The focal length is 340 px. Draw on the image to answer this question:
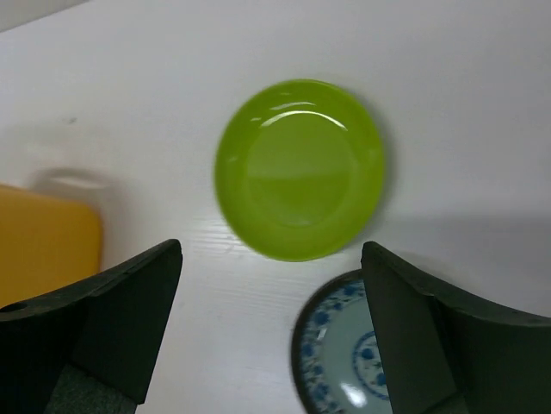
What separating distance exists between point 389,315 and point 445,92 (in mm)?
205

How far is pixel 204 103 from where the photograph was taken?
1.105 ft

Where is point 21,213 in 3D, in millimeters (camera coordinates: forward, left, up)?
(298, 234, -8)

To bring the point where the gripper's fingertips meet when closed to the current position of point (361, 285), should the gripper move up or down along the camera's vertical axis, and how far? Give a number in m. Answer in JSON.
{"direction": "down", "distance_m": 0.044}

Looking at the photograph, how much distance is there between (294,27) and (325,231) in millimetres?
184

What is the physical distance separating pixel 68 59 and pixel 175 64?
6.91 inches

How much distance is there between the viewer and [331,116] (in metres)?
0.279

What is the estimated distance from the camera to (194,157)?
34.0 centimetres

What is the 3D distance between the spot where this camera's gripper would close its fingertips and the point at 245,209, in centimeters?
16.1

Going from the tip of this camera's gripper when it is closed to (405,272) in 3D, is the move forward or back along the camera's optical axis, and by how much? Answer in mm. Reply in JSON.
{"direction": "back", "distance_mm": 47}

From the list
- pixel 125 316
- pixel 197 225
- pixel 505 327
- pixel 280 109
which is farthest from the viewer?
pixel 197 225

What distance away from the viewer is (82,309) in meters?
0.077

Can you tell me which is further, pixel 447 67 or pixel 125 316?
pixel 447 67

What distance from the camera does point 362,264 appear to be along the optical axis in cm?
14.6

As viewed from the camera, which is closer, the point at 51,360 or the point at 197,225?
the point at 51,360

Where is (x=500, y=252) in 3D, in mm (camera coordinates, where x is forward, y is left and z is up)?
(234, -152, -33)

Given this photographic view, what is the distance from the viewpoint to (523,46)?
0.232 m

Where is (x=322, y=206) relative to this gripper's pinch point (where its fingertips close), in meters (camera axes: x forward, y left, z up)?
(0.131, -0.038, 0.017)

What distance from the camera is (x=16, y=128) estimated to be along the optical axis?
0.459 metres

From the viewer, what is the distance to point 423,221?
25.4cm

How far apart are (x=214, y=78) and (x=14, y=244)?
232mm

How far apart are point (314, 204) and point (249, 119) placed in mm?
98

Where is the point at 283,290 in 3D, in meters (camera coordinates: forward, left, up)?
(0.297, 0.000, -0.075)

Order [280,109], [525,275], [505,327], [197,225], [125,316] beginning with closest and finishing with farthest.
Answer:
[505,327] < [125,316] < [525,275] < [280,109] < [197,225]

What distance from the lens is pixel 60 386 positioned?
7.1 centimetres

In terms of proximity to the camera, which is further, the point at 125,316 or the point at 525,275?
the point at 525,275

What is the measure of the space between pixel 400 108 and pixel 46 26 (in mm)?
470
